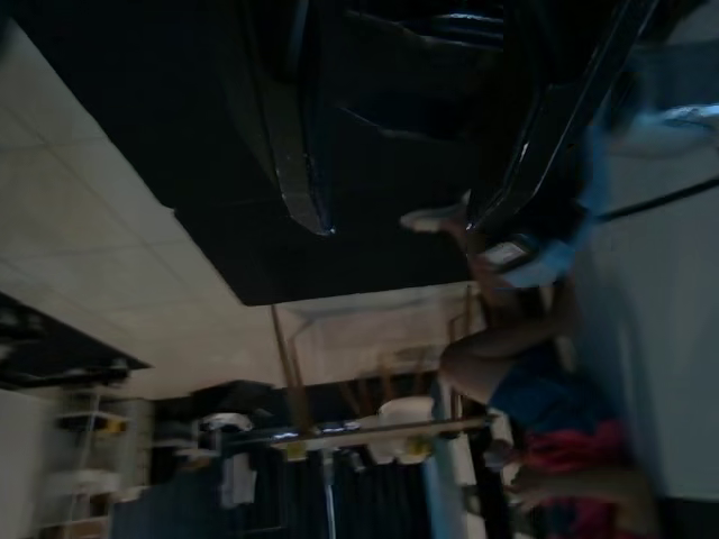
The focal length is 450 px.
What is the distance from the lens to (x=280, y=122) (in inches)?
2.91

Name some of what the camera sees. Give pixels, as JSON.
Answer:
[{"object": "person", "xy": [528, 372]}]

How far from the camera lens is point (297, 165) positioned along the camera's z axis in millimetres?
82

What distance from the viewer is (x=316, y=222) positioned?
10.1 cm

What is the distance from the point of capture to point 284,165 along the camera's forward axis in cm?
8.2

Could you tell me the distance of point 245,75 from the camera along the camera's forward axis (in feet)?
0.224

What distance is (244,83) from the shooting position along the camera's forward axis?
0.227ft

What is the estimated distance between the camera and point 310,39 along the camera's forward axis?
67 millimetres

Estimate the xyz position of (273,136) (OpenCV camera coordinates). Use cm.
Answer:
(-1.4, -2.4, 7.6)

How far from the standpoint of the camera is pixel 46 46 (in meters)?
0.869
